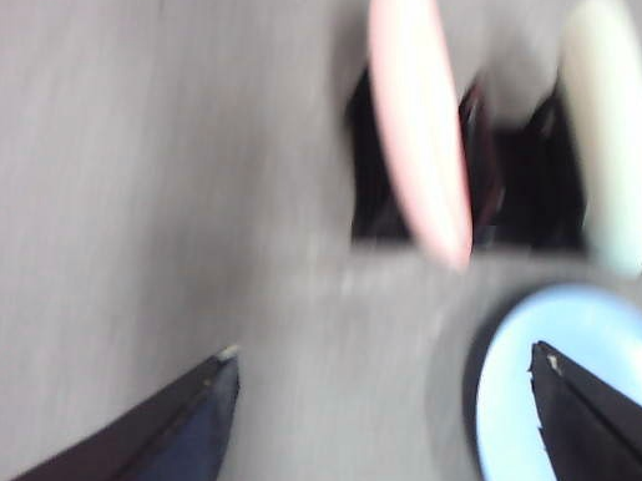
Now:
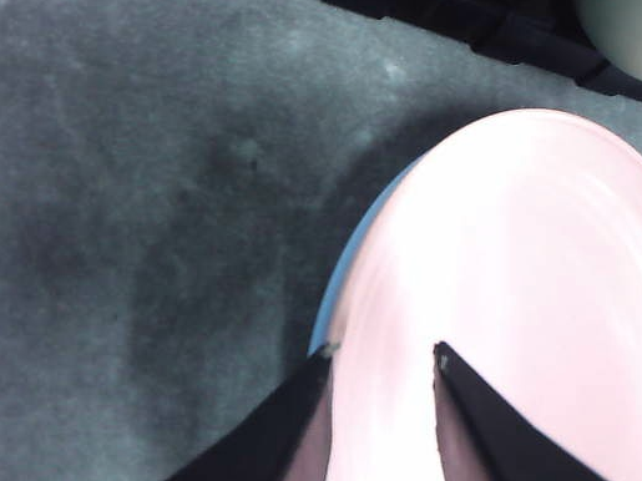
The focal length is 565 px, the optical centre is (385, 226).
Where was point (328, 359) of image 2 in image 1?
on the gripper
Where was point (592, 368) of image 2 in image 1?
hidden
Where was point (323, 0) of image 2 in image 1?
hidden
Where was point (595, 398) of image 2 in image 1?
hidden
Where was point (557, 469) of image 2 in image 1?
on the gripper
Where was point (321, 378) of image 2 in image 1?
on the gripper
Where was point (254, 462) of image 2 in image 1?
on the gripper
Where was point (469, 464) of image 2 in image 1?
on the gripper
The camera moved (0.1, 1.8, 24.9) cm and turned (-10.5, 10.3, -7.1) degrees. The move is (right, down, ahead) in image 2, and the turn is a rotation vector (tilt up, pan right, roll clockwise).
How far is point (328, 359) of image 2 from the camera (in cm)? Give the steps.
Same point in image 1: it moves with the camera, so can't triangulate
Depth ≈ 11.3 cm
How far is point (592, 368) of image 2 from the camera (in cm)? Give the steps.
Same point in image 1: hidden, so can't triangulate
Depth ≈ 23.4 cm
